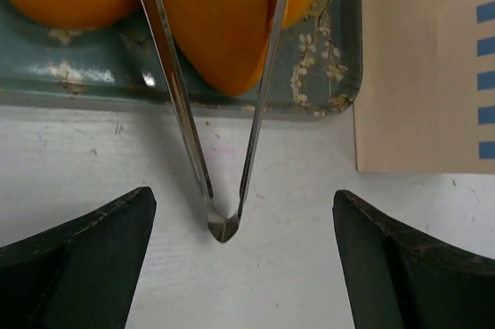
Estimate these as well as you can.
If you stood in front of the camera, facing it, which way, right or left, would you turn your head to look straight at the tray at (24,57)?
right
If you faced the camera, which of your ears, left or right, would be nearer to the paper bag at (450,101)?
left
